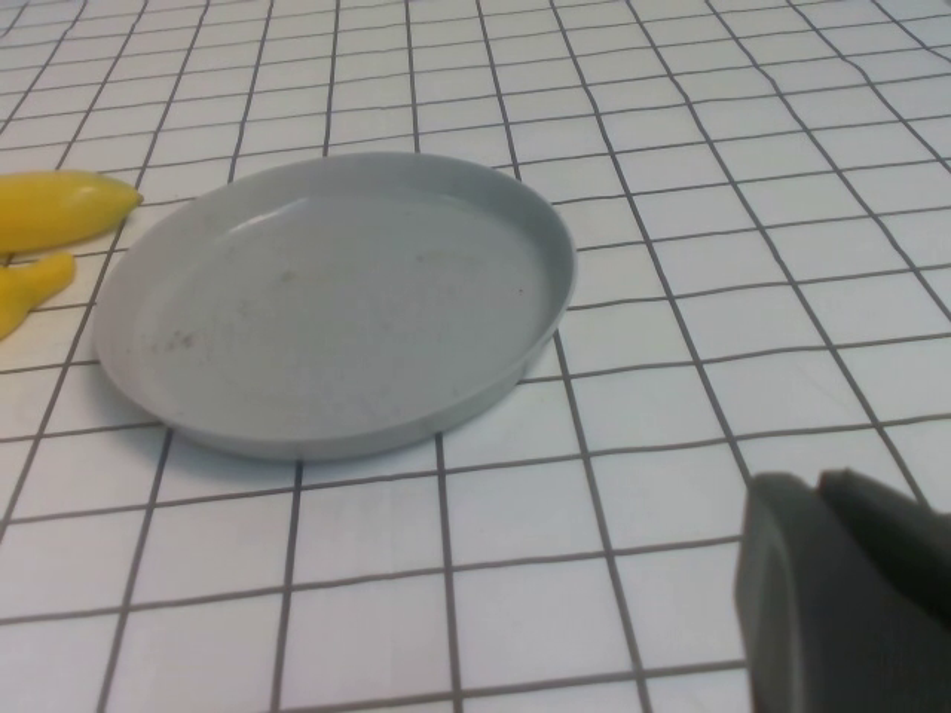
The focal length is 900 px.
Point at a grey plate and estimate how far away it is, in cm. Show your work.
Pixel: (335, 305)
Edges: (95, 348), (574, 268)
Size in the image = sqrt((574 - 95)**2 + (348 - 268)**2) = 486 px
Physical size ~ 18.4 cm
Depth = focal length * physical size / size in the image = 900 * 18.4 / 486 = 34.1 cm
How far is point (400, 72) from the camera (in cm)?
54.8
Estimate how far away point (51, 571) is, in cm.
28.2
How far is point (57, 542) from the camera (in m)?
0.290
